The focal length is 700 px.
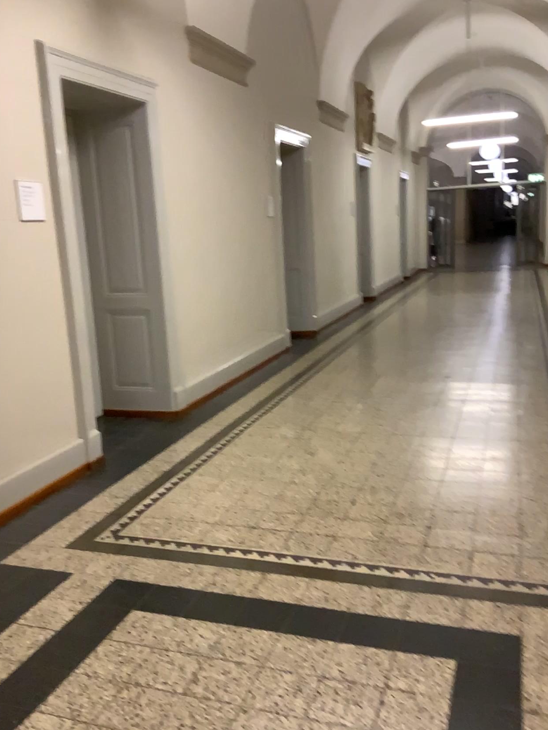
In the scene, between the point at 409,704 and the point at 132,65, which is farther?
the point at 132,65

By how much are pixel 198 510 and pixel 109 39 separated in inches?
121

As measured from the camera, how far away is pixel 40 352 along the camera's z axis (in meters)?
3.86

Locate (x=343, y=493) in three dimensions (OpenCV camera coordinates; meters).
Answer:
(0.38, 0.69, 3.81)

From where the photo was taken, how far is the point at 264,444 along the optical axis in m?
4.70

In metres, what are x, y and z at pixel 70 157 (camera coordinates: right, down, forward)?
(-1.18, -1.20, 4.03)

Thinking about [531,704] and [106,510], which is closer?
[531,704]

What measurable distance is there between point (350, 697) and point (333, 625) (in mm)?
394

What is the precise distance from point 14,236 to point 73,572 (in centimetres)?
175

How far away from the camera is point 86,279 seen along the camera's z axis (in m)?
4.30

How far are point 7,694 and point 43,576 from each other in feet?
2.59

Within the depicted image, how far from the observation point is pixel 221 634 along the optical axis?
8.28 ft

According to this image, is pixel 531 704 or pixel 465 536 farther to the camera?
pixel 465 536

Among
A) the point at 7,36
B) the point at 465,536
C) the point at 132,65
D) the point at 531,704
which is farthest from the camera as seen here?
the point at 132,65

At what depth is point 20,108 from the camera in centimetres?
365

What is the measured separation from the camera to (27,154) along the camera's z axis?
3.71 metres

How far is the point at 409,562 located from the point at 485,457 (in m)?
1.45

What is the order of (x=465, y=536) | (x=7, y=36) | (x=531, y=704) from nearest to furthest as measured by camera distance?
(x=531, y=704)
(x=465, y=536)
(x=7, y=36)

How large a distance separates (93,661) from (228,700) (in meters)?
0.52

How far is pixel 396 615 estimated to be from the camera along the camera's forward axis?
261cm

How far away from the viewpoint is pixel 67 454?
4099 mm

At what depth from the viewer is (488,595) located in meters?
2.72

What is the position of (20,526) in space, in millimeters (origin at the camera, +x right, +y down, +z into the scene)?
(-1259, 804, 3478)
